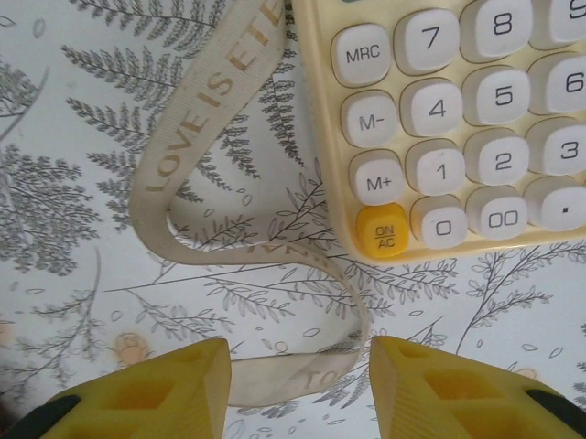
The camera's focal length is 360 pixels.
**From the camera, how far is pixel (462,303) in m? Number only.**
0.154

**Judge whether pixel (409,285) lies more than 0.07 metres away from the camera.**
Yes.

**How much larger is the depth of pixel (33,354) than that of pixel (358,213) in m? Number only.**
0.057

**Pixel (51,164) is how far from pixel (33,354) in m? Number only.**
0.103

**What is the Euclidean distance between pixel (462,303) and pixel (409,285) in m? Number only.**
0.025

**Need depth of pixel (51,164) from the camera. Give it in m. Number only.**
0.143

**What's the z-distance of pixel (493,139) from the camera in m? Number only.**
0.105

